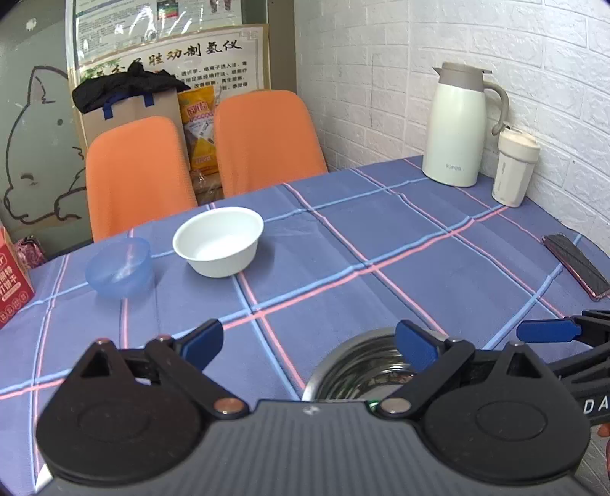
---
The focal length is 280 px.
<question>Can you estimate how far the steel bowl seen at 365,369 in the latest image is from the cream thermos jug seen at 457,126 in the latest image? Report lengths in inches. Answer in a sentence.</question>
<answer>The distance is about 19.2in.</answer>
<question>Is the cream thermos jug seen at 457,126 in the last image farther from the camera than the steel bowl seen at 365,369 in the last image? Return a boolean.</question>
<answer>True</answer>
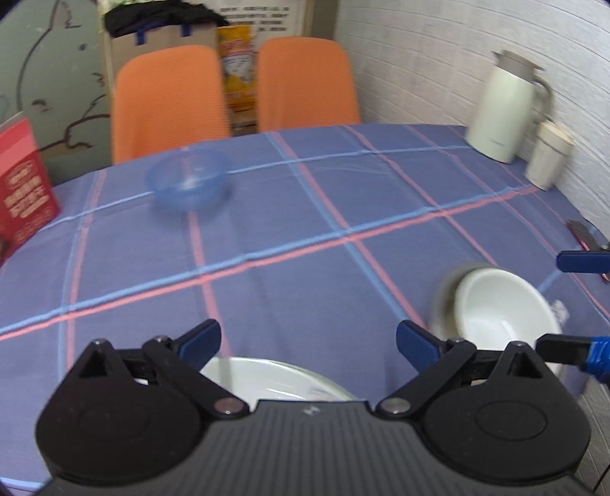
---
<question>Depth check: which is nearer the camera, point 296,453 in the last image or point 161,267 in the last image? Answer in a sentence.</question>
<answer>Point 296,453 in the last image is nearer.</answer>
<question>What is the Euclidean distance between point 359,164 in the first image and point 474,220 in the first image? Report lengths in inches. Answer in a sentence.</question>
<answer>I get 26.9in.</answer>
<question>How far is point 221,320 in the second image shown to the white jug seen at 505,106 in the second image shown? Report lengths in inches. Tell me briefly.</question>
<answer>approx 25.4in</answer>
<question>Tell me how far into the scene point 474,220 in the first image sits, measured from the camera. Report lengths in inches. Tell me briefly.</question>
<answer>Approximately 16.5in.</answer>
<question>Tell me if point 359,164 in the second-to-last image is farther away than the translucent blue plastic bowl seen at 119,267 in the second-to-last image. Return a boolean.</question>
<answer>True</answer>
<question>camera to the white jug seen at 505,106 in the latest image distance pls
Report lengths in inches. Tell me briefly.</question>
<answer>Roughly 17.5in.</answer>
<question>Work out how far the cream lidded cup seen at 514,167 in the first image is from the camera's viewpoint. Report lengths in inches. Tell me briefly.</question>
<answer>Somewhere near 16.4in.</answer>
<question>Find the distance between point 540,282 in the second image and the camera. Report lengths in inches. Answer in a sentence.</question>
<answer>The depth is 11.0in.</answer>
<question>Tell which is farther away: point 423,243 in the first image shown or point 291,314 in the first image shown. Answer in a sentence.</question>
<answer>The more distant is point 423,243 in the first image shown.</answer>
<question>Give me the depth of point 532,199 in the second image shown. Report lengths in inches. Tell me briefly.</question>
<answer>Close to 16.8in.</answer>
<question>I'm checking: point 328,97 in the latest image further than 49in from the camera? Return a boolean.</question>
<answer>False</answer>
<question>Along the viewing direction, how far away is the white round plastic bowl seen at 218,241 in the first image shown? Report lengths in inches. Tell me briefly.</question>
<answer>About 14.9in from the camera.</answer>
